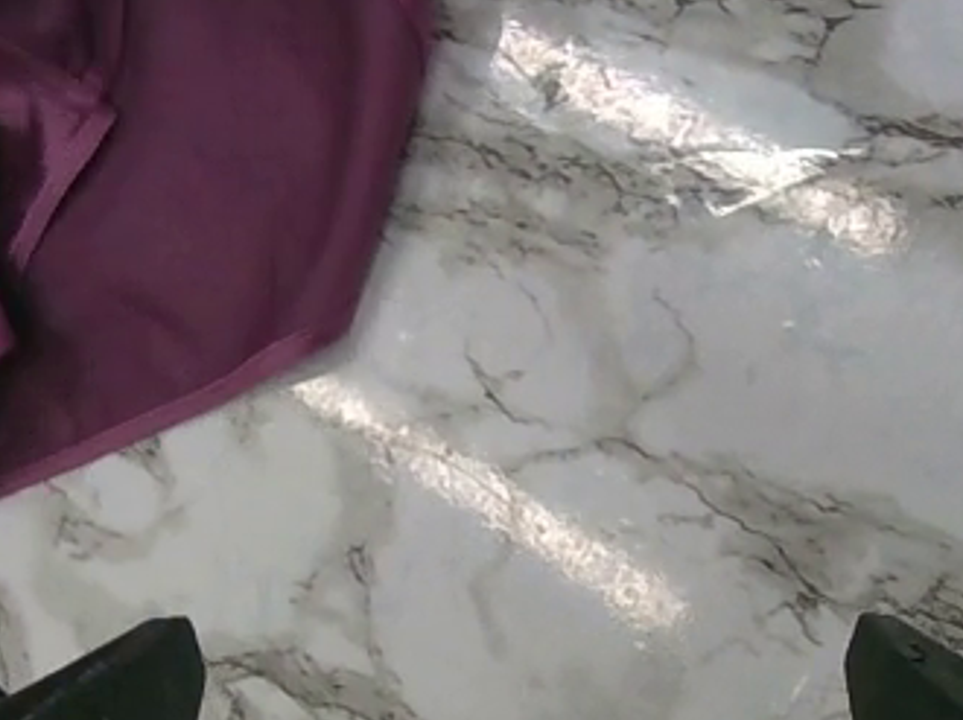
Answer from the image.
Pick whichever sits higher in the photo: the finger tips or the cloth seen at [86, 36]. the cloth seen at [86, 36]
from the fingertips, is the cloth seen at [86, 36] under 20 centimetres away nope
